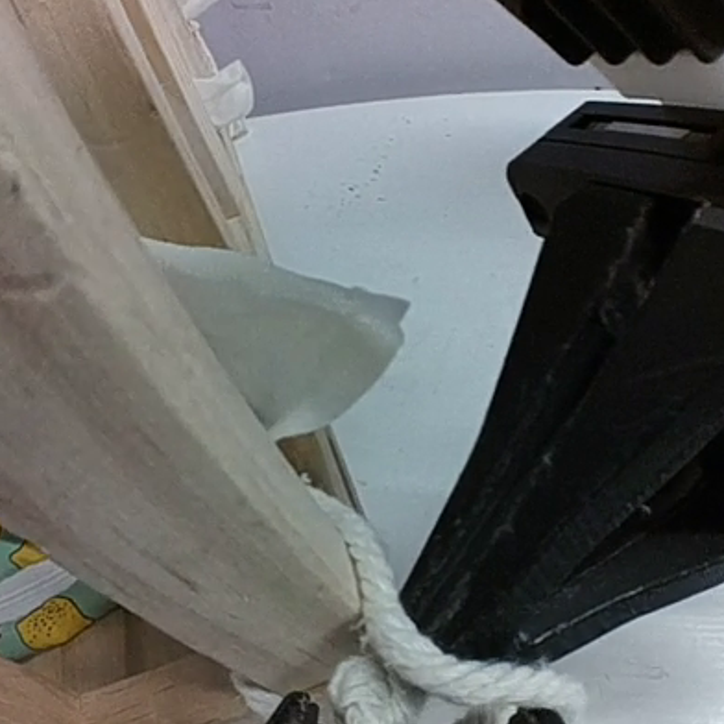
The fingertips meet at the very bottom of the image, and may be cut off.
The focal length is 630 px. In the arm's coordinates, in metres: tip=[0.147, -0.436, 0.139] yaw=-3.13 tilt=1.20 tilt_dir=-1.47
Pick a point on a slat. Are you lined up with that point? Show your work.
Slat: pixel (21, 342)
Spot straight below the gripper: (417, 722)
Offset right in the picture ~ -0.012 m
Offset up in the picture ~ 0.005 m
Picture right, in the arm's axes = (cos(yaw), sin(yaw)) = (cos(-3.13), sin(-3.13)) = (-1.000, -0.012)
Picture up, in the arm's axes = (-sin(yaw), cos(yaw)) = (0.012, -1.000)
Move = offset right * picture right + offset up * picture up = -0.012 * (-1.000, -0.012) + 0.005 * (0.012, -1.000) = (0.012, -0.005) m
Target = tip + move = (0.147, -0.436) + (0.012, -0.005) = (0.159, -0.441) m
Distance to move = sqrt(0.012**2 + (-0.005)**2) = 0.013 m
Lined up (within 0.02 m)? 0.013 < 0.02, so yes
